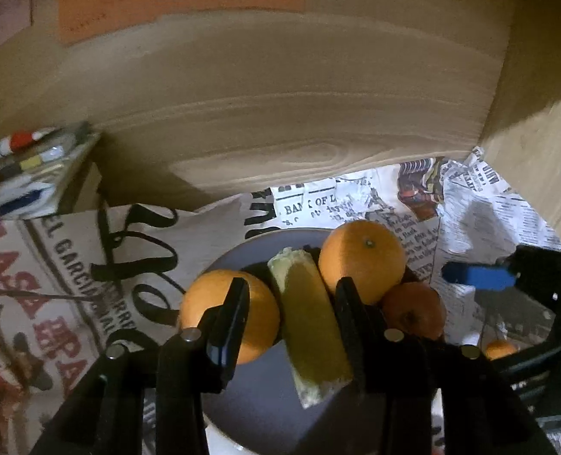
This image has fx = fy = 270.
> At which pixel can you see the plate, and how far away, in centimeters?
(259, 413), 13.7 centimeters
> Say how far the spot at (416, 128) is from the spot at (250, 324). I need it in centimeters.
29.3
